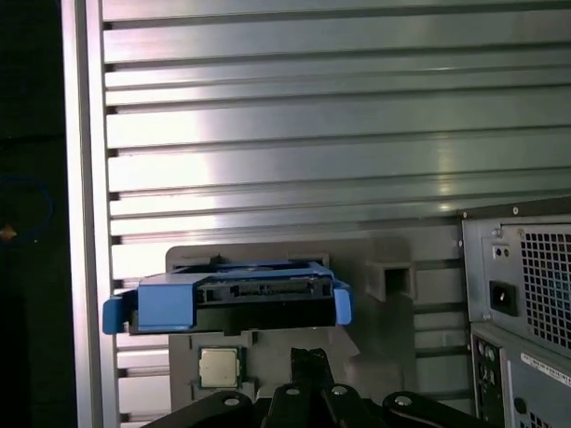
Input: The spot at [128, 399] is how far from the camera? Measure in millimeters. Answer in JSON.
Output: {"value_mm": 325}
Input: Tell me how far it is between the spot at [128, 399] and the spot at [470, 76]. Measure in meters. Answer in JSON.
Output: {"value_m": 0.429}
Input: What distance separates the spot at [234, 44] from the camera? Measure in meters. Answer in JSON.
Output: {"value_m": 0.338}
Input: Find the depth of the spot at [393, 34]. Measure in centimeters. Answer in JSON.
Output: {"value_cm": 34.0}
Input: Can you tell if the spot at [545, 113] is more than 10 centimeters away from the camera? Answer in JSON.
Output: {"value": true}
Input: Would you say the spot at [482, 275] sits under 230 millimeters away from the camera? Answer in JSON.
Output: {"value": false}
